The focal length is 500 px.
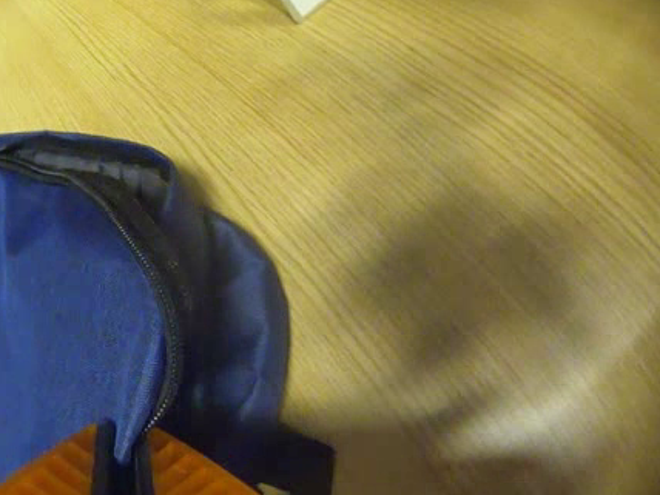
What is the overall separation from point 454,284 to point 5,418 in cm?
20.2

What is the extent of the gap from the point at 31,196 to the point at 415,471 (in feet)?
0.716

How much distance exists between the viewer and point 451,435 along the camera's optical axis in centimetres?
18.9

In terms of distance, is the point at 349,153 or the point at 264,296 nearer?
the point at 264,296

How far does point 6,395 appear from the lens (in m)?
0.168

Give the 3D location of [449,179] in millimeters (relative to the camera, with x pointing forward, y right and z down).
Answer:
(222, 57, -33)

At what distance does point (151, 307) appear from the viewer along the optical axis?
6.12 inches

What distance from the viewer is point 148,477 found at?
105 millimetres

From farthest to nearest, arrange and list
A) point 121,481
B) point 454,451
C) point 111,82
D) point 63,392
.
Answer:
point 111,82, point 454,451, point 63,392, point 121,481

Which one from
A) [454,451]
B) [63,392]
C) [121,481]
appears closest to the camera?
[121,481]

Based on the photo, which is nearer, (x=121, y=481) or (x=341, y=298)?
(x=121, y=481)

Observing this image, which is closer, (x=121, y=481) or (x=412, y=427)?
(x=121, y=481)

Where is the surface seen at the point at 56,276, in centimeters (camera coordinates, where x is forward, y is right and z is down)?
(17.6, -10.9, 1.4)

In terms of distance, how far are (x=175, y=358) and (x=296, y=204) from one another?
116 millimetres

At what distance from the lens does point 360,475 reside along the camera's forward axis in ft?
0.630

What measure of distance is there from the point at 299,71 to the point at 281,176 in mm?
73

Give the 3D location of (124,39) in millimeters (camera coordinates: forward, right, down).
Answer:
(325, -144, -185)

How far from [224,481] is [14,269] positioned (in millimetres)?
148

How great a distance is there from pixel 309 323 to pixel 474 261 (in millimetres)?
79

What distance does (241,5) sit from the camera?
292mm

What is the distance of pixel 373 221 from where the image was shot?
22.6cm

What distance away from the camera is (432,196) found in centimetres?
22.2

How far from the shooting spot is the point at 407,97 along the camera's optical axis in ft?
0.784
